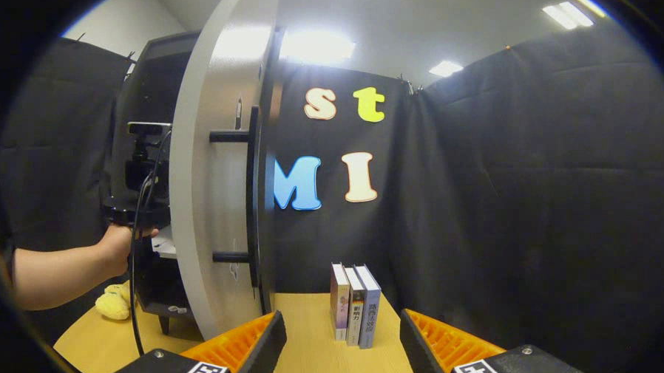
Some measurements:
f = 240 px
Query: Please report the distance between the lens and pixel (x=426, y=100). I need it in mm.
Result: Approximately 1227 mm.
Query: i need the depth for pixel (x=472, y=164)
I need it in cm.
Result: Approximately 86.3 cm.
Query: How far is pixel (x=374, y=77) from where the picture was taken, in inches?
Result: Approximately 56.3 in.
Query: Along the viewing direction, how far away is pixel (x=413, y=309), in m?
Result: Approximately 0.894 m.
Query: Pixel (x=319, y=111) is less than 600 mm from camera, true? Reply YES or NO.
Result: NO.
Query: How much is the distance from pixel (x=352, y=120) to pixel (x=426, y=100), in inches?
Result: Approximately 18.2 in.
